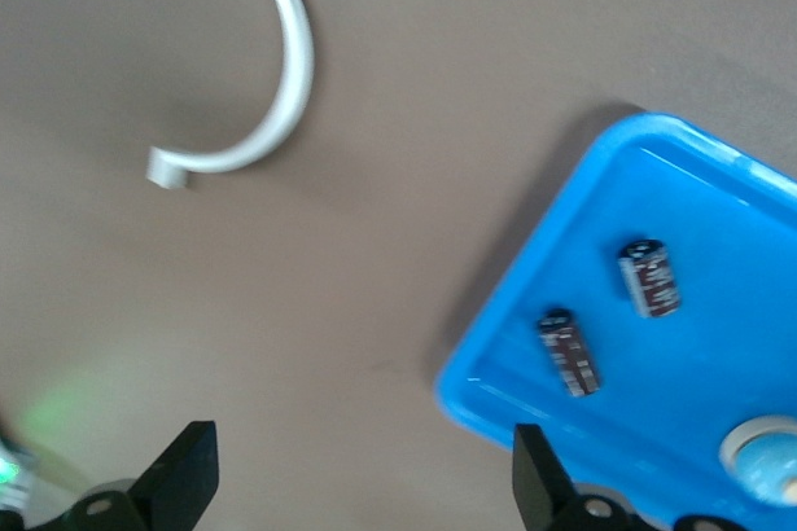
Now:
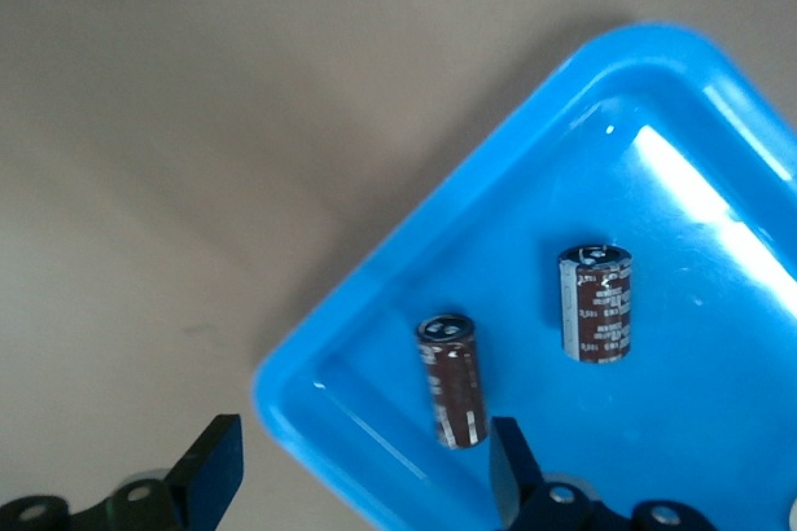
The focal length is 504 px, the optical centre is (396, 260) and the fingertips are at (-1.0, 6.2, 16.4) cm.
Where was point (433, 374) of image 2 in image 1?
[556, 352]
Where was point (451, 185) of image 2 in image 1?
[538, 232]
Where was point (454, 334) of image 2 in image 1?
[563, 322]
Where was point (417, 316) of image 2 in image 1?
[534, 317]
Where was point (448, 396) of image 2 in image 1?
[571, 363]
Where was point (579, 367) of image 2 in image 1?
[649, 322]
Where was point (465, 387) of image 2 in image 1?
[580, 354]
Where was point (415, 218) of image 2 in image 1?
[522, 259]
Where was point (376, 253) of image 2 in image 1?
[500, 285]
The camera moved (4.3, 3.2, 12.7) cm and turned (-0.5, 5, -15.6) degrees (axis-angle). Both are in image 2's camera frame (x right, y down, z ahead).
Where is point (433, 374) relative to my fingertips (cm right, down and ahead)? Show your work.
In image 1: (556, 352)
Lens distortion: small
Without the rotation = (556, 352) rotated by (0.5, -5, 15.6) degrees = (480, 378)
Parallax in x = 480 - 433 = 47 px
Pixels from centre = 480 - 396 = 84 px
Depth = (focal length · move right - pixels from centre · move ahead) / parallax = (504 · 4.3 - 84 · 12.7) / 47 = (2167.2 - 1066.8) / 47 = 1100.4 / 47 = 23.4 cm
Right of the camera = (x - centre x) · depth / focal length = (433 - 396) · 23.4 / 504 = 1.7 cm
Down from the camera = (y - centre y) · depth / focal length = (374 - 260) · 23.4 / 504 = 5.3 cm
Offset = (right, down, depth) - fingertips = (1.7, 5.3, 23.4) - (-1.0, 6.2, 16.4) = (2.7, -0.9, 7.0) cm
Is that point where the fingertips would close? no
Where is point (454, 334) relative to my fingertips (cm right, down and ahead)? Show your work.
In image 1: (563, 322)
Lens distortion: small
Without the rotation = (563, 322) rotated by (0.5, -5, 15.6) degrees = (494, 352)
Parallax in x = 494 - 454 = 40 px
Pixels from centre = 494 - 396 = 98 px
Depth = (focal length · move right - pixels from centre · move ahead) / parallax = (504 · 4.3 - 98 · 12.7) / 40 = (2167.2 - 1244.6) / 40 = 922.6 / 40 = 23.1 cm
Right of the camera = (x - centre x) · depth / focal length = (454 - 396) · 23.1 / 504 = 2.7 cm
Down from the camera = (y - centre y) · depth / focal length = (334 - 260) · 23.1 / 504 = 3.4 cm
Offset = (right, down, depth) - fingertips = (2.7, 3.4, 23.1) - (-1.0, 6.2, 16.4) = (3.7, -2.8, 6.7) cm
Is that point where the fingertips would close? no
